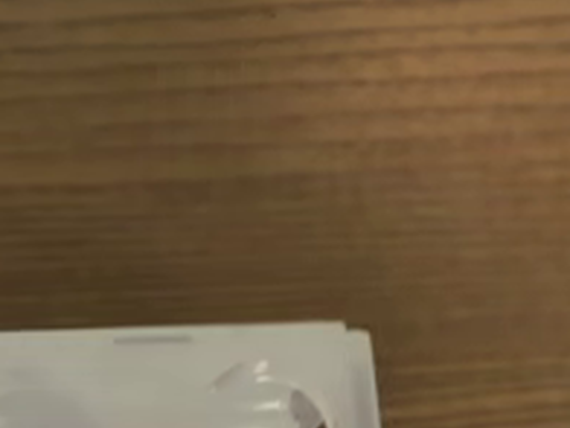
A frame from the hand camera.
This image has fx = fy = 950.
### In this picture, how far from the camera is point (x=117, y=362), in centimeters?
About 12.4 centimeters.

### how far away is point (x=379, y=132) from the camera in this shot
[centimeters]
About 25.3 centimeters.

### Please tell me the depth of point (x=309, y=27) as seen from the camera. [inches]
About 10.3 inches.

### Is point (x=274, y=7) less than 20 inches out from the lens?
Yes.

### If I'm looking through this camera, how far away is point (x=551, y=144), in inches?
About 10.2 inches.

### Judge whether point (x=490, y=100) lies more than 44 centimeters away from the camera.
No.

